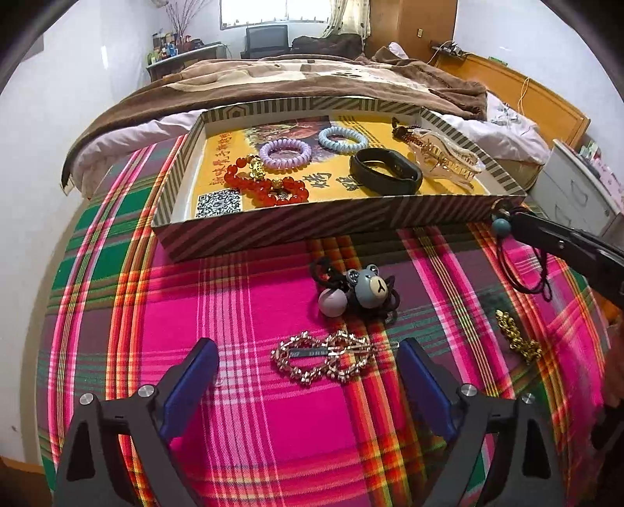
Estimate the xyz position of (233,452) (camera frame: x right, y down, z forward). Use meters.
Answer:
(-0.036, 0.085, 0.086)

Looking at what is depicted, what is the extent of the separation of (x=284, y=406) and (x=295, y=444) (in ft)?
0.07

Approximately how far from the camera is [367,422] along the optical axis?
3.81 inches

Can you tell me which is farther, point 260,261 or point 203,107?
point 203,107

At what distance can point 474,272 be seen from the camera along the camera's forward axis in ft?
0.49

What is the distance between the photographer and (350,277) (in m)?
0.12

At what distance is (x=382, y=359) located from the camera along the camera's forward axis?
0.378 feet

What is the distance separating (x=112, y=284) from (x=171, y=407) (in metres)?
0.13

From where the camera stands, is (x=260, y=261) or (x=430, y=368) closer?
(x=430, y=368)

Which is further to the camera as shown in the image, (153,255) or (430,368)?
(153,255)

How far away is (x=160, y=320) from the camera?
0.12m

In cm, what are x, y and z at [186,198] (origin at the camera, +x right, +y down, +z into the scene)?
(-10.6, -6.4, 18.0)

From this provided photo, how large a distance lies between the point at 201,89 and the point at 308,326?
0.87 metres

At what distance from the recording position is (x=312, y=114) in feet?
0.92

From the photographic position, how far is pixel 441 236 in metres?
0.17

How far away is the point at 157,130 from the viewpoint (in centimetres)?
42.9

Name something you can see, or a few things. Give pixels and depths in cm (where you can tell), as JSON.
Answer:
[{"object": "gold chain", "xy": [517, 341]}, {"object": "black band", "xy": [384, 172]}, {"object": "brown blanket", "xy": [312, 82], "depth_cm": 61.7}, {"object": "rhinestone hair clip", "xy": [324, 357], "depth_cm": 11.5}, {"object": "bear hair tie", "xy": [361, 289]}, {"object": "red bead bracelet", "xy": [269, 187]}]

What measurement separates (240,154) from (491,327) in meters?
0.27
